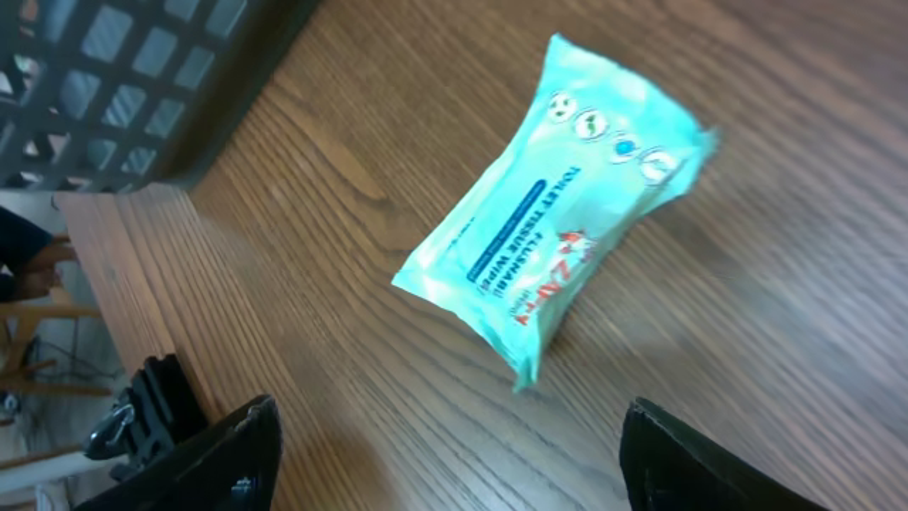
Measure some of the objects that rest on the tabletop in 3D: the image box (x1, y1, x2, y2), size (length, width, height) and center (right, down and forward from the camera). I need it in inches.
light blue tissue packet: [393, 34, 716, 390]; [4.9, 2.9, 1.4]; [1.5, -0.7, 7.5] in

